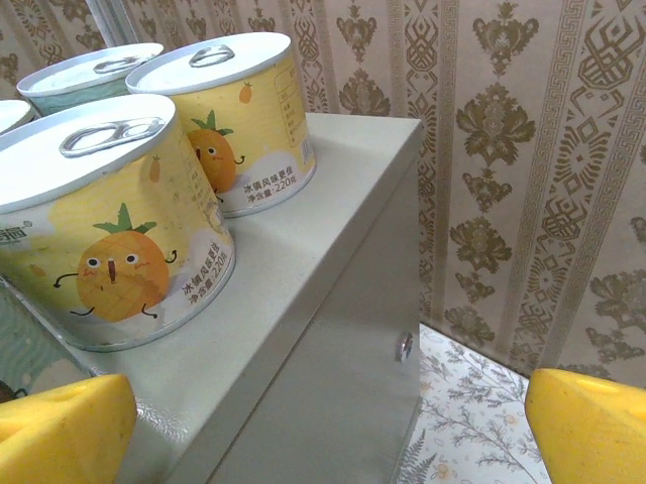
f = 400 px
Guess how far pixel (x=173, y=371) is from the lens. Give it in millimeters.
125mm
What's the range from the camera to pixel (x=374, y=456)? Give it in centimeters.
30.3cm
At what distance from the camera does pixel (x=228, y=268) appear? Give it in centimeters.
15.4cm
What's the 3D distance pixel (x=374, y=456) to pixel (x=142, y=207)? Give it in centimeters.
27.4cm
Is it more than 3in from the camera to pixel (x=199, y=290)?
yes
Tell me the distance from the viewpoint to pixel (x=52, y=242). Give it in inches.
4.2in
